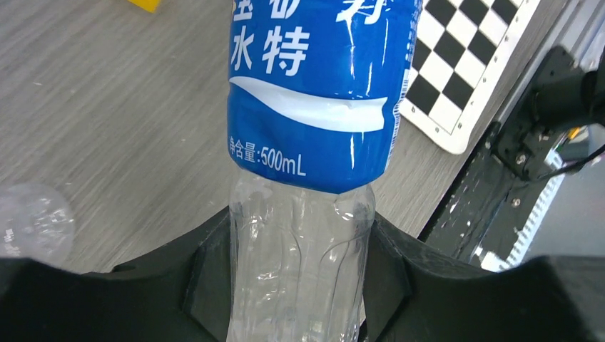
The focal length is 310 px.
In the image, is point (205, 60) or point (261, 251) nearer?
point (261, 251)

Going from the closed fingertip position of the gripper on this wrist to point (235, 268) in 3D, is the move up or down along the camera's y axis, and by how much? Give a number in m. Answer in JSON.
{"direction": "down", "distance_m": 0.021}

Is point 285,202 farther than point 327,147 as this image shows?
Yes

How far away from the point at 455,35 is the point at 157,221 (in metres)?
0.398

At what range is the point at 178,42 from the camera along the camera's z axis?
285 mm

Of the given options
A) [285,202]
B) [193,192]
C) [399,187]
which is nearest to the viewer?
[285,202]

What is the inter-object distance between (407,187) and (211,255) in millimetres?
287

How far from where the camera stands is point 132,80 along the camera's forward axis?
0.271 m

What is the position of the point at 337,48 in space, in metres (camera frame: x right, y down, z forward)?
(0.009, -0.033, 0.082)

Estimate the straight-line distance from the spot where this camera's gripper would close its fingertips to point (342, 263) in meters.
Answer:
0.039

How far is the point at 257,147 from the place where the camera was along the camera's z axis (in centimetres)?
9.5

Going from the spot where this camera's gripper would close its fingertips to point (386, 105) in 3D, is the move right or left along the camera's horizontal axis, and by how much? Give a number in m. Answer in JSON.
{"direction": "right", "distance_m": 0.028}

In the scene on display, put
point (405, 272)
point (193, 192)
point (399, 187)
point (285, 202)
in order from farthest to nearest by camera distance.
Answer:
1. point (399, 187)
2. point (193, 192)
3. point (285, 202)
4. point (405, 272)

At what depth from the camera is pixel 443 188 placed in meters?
0.356

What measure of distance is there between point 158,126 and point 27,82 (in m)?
0.104

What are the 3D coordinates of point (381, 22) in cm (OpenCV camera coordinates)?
(2.1, -4.0, 8.2)

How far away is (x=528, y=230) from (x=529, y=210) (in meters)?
0.025

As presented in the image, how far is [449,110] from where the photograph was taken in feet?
1.203

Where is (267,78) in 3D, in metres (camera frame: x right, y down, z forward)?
(-0.010, -0.027, 0.088)

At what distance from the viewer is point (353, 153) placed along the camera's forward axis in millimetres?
89

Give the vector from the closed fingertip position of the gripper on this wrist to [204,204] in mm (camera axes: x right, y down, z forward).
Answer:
(-86, 11, 130)

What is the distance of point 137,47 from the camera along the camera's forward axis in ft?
0.899

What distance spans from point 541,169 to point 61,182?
0.524 metres

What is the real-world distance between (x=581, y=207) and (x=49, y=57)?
0.633 metres

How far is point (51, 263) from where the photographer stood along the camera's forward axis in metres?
0.206

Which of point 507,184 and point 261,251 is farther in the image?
point 507,184

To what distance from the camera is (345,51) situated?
82 millimetres
